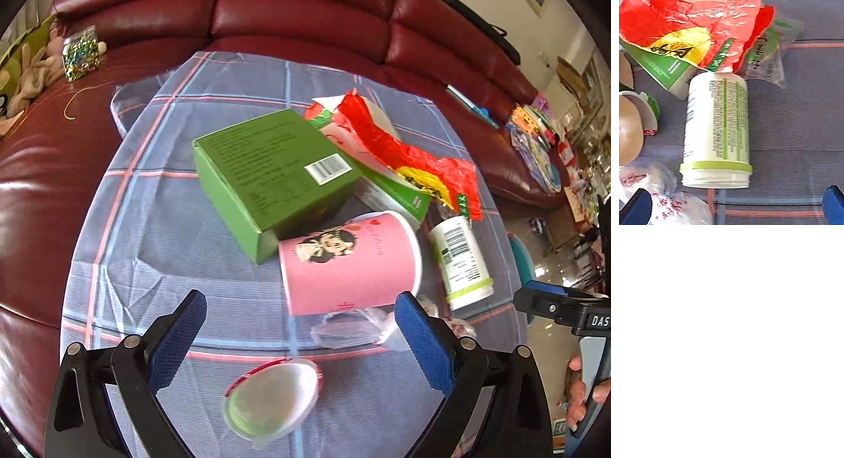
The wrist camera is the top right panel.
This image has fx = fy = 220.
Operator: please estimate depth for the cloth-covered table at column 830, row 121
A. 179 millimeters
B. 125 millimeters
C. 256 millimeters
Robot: A. 179 millimeters
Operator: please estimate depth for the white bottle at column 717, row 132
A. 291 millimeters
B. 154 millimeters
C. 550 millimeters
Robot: B. 154 millimeters
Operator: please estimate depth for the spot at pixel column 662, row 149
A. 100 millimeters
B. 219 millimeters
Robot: B. 219 millimeters
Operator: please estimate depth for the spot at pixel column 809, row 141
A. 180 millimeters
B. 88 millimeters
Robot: A. 180 millimeters
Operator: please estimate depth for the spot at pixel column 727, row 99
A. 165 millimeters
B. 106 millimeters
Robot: A. 165 millimeters
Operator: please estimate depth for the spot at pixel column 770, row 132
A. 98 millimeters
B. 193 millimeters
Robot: B. 193 millimeters
